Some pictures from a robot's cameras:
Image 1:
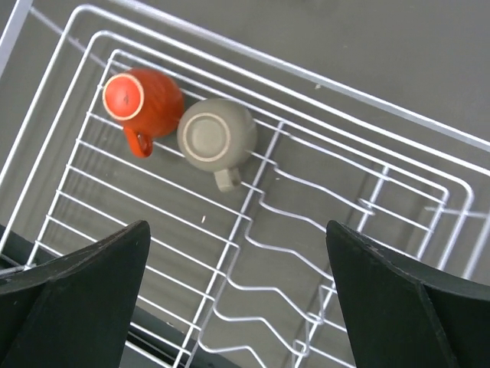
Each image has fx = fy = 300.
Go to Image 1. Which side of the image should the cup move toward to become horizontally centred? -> right
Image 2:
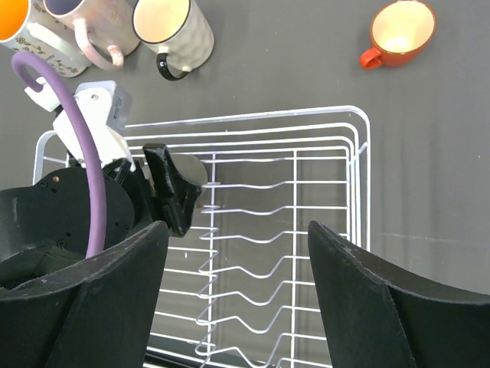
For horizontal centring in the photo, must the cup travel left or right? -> left
